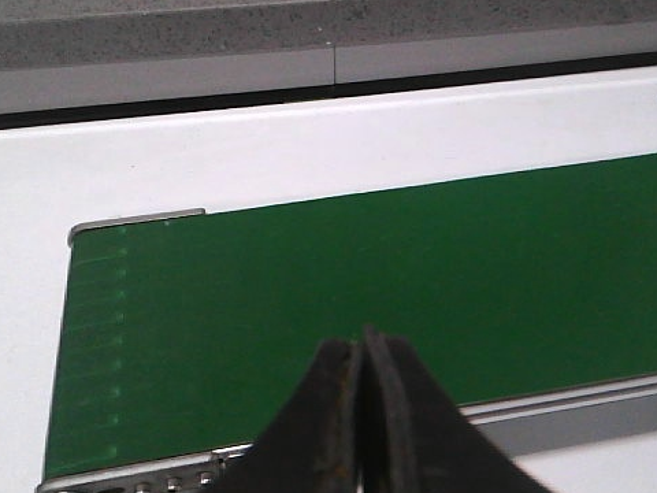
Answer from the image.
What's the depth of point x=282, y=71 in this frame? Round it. I'd estimate 22 inches.
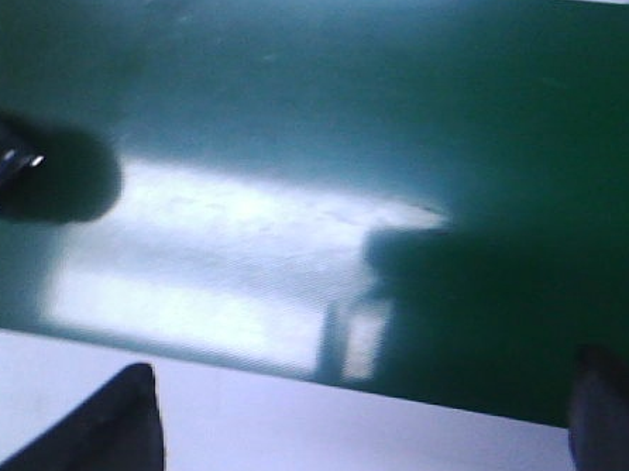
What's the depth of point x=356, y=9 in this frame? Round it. I'd estimate 10 inches.
